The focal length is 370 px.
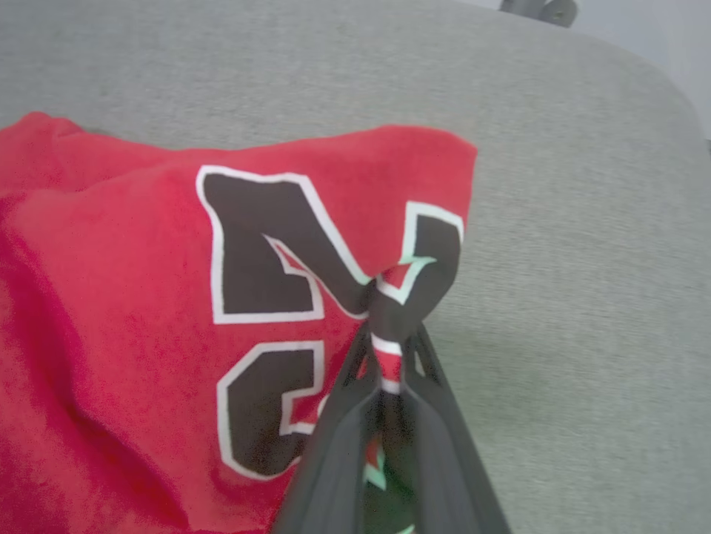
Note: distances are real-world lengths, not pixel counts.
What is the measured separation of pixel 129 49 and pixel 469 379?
28.5cm

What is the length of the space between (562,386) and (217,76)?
271 millimetres

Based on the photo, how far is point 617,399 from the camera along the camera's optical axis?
18.7 cm

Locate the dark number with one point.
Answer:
(258, 244)

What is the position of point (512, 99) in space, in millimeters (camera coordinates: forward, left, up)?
(256, -114, 122)

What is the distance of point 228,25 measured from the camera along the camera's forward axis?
9.88 inches

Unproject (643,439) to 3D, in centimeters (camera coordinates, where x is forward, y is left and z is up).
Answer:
(18.2, -15.5, -9.3)

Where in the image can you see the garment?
(94, 282)

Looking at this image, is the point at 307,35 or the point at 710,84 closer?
the point at 307,35

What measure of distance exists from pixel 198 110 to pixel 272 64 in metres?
0.058

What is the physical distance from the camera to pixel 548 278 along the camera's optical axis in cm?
20.5

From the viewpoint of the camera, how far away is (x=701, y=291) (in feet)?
0.702

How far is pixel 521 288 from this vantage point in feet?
0.659

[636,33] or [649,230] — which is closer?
[649,230]

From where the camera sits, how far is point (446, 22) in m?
0.279

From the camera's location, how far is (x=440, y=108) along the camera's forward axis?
0.791ft

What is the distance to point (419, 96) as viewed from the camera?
0.243 meters

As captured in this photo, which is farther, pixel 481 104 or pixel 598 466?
pixel 481 104

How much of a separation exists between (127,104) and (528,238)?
248 mm
